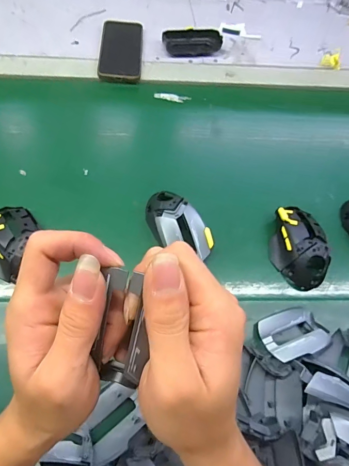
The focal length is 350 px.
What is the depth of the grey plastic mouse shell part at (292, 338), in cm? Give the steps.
Edge pixels: (264, 347), (324, 328)
Actual size across the view ≈ 7.4 cm
Apparent size = √((324 − 264)² + (347 − 328)²) = 63 px
Distance from the camera = focal length × actual size / apparent size = 350 × 7.4 / 63 = 41.1 cm
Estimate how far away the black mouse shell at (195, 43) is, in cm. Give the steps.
Edge pixels: (162, 42), (222, 42)
Actual size across the view ≈ 11.4 cm
Apparent size = 222 − 162 = 60 px
Distance from the camera = focal length × actual size / apparent size = 350 × 11.4 / 60 = 66.5 cm
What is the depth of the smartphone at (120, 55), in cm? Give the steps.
Edge pixels: (120, 21), (120, 82)
Actual size across the view ≈ 11.3 cm
Apparent size = 82 − 21 = 61 px
Distance from the camera = focal length × actual size / apparent size = 350 × 11.3 / 61 = 64.8 cm
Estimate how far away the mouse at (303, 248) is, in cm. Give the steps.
Edge pixels: (298, 207), (298, 290)
Actual size across the view ≈ 11.5 cm
Apparent size = 290 − 207 = 83 px
Distance from the camera = focal length × actual size / apparent size = 350 × 11.5 / 83 = 48.5 cm
